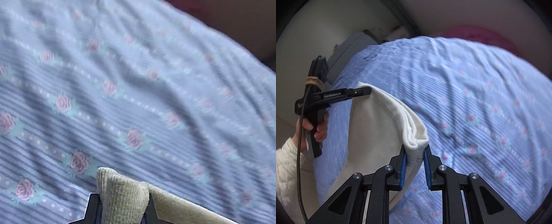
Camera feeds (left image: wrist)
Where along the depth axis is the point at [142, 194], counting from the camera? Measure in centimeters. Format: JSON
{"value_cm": 9.9}
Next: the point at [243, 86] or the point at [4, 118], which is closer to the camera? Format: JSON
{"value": "point at [4, 118]"}
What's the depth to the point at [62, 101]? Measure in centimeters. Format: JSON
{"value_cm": 26.1}
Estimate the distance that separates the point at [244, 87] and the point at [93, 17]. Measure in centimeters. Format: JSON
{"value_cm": 26.0}
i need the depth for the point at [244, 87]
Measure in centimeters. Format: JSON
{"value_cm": 39.7}
